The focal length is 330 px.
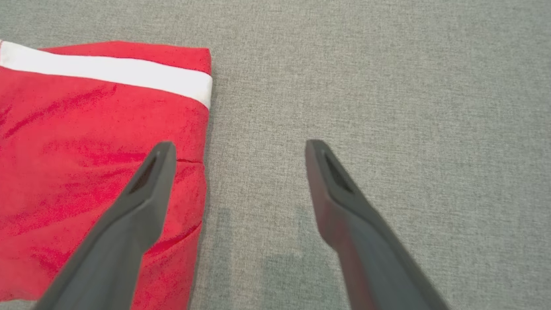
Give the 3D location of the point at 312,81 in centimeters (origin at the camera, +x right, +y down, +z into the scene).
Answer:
(2.7, -5.3, 23.9)

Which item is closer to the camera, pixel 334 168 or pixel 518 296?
pixel 334 168

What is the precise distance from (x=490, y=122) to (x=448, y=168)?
4.6cm

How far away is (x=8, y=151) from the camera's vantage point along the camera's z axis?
165 mm

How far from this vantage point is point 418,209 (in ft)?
0.716

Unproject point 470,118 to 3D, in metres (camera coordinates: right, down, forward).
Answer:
(0.130, -0.025, 0.236)

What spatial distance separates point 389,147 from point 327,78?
63 millimetres

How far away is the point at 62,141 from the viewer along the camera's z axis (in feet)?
0.560

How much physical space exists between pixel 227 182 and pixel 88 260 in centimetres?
15.4

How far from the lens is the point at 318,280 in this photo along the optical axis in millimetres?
206

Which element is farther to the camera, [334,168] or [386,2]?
[386,2]

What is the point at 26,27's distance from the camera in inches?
9.71

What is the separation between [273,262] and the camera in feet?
0.678

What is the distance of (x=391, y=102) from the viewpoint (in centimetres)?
23.6

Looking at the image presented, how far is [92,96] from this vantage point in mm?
181

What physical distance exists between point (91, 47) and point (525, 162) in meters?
0.290

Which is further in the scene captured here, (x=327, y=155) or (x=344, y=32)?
(x=344, y=32)

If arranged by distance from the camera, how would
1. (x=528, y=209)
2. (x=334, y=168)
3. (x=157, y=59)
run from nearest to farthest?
(x=334, y=168)
(x=157, y=59)
(x=528, y=209)

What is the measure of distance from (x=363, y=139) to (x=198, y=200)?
0.116 metres

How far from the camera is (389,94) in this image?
0.239 metres

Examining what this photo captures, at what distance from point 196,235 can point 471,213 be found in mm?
167

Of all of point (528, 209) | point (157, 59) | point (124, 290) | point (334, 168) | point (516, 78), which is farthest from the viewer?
point (516, 78)

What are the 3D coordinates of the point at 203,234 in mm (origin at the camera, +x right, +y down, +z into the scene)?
(-46, 51, 208)
